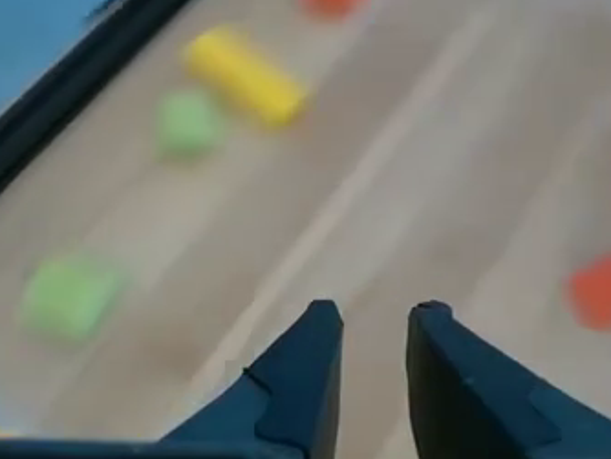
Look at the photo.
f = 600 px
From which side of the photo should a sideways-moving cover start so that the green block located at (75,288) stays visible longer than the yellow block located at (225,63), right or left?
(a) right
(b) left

(a) right

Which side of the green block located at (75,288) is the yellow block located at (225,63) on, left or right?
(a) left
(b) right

(b) right

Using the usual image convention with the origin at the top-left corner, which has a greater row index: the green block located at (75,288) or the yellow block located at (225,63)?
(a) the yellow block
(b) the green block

(b) the green block

